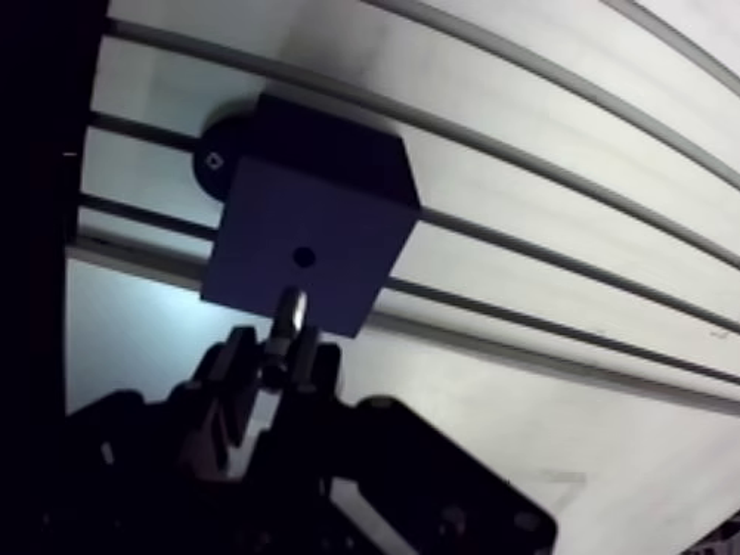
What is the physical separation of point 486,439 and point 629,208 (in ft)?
0.69

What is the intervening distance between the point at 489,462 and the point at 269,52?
35.7 cm

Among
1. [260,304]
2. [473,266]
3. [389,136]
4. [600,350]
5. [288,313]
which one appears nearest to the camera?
[288,313]

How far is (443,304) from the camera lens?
348 millimetres

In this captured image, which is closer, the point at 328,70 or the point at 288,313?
the point at 288,313

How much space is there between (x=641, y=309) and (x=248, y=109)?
28.7 centimetres

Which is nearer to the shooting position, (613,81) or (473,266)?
(613,81)

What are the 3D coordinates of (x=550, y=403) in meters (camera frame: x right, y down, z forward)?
(0.134, 0.094, 0.401)

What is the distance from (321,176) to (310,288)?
0.05 metres

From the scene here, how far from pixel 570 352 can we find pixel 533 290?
0.07 m

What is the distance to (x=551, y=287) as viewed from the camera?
34.4 centimetres

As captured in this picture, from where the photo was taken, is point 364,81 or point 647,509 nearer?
point 364,81

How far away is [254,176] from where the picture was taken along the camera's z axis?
20.9 cm

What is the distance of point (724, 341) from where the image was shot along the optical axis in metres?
0.39

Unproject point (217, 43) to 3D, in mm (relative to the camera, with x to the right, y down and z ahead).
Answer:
(-70, -108, 239)

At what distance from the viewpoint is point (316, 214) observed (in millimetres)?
221

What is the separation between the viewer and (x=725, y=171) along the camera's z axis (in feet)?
1.00

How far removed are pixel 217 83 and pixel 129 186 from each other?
0.08 m

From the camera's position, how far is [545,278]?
13.35 inches

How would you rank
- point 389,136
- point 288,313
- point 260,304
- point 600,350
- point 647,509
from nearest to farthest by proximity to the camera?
point 288,313 → point 260,304 → point 389,136 → point 600,350 → point 647,509

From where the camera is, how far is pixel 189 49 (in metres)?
0.25

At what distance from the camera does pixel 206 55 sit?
0.25m

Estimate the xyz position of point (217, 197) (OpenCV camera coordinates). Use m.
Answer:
(-0.077, -0.041, 0.277)
